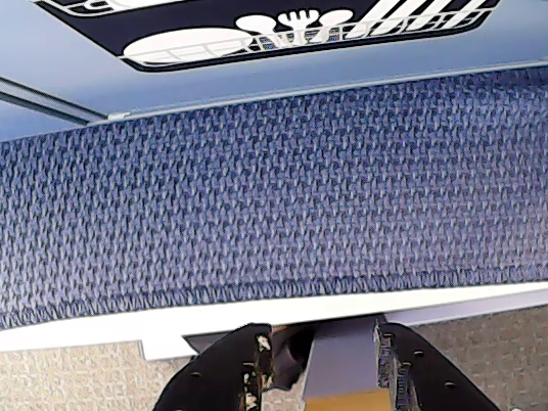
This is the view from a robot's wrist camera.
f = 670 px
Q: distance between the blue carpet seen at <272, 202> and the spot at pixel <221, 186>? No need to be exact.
23 millimeters
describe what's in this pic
A gripper's dark fingers reach in from the bottom edge toward a strip of blue-grey woven material with a stitched edge, with a dark panel showing white dish and utensil graphics at the top and beige carpet-like flooring below.
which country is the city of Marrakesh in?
Morocco
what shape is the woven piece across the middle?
It's a long, roughly rectangular strip.
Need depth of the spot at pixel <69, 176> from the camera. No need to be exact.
294 millimeters
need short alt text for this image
Gripper near blue woven mat
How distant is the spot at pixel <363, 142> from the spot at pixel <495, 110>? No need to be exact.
58 millimeters
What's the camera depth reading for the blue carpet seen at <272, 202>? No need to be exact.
290 millimeters
